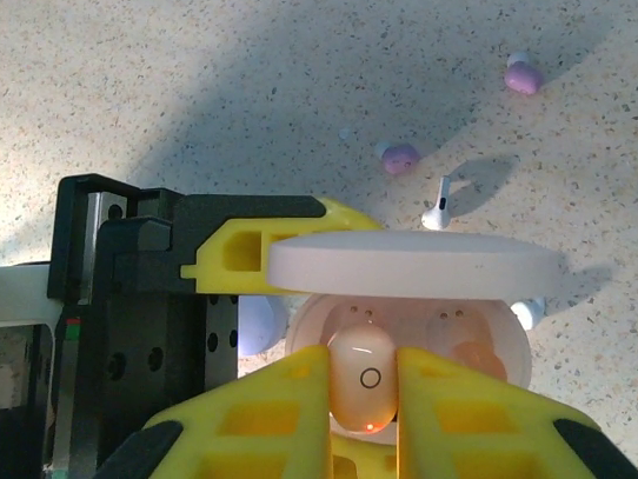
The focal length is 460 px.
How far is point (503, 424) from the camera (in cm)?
6.9
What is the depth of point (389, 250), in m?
0.080
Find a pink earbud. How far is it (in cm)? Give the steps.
Location: (363, 350)
Endpoints: (361, 324), (365, 432)
Size in pixels = √((365 − 361)² + (432 − 324)²) = 108 px
True size ≈ 2.0 cm
Distance = focal length × true size ÷ size in pixels = 460 × 2.0 ÷ 108 = 8.5 cm
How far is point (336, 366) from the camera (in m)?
0.086
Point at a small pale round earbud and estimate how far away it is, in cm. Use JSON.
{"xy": [436, 219], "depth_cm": 26.6}
